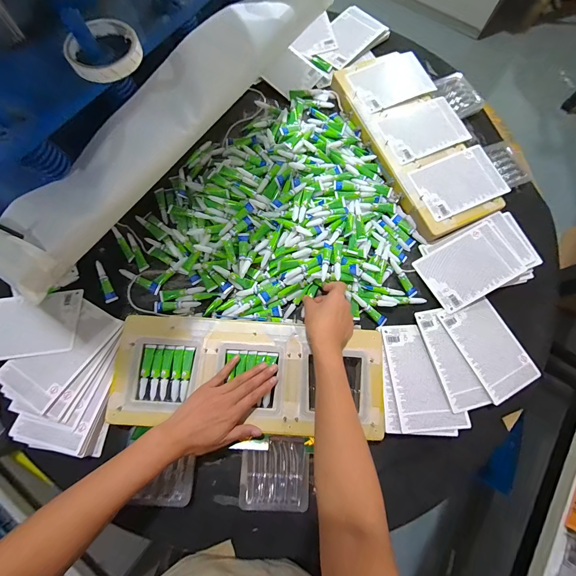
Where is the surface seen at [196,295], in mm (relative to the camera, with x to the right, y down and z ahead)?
(-165, 13, 515)

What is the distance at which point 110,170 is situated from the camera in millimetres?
407

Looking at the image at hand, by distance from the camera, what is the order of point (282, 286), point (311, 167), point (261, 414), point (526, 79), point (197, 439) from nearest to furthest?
point (197, 439), point (261, 414), point (282, 286), point (311, 167), point (526, 79)

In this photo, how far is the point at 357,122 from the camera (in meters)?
0.608

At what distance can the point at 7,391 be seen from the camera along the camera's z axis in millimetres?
453

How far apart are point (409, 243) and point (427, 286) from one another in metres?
0.094

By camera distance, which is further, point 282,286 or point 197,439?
point 282,286

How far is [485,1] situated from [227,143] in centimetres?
205.5

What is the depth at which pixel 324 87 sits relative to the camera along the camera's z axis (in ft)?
2.158

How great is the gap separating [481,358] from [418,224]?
10.39 inches

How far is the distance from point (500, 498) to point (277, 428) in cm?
113.7

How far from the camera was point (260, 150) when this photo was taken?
577 mm

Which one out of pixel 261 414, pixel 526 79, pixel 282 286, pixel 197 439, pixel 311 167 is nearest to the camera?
pixel 197 439

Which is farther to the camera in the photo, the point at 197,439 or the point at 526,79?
the point at 526,79

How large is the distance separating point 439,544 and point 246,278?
131.1cm

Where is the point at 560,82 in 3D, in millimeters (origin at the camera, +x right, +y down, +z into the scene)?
(1586, -1196, 1675)

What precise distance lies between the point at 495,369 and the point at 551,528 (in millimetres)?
247

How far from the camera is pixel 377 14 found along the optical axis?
1.990 m

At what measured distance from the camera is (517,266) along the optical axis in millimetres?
528

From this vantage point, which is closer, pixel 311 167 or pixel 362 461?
pixel 362 461

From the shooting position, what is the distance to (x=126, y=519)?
0.426 metres

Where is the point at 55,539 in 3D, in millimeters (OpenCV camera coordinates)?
(-245, 265, 303)

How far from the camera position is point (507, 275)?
20.57 inches
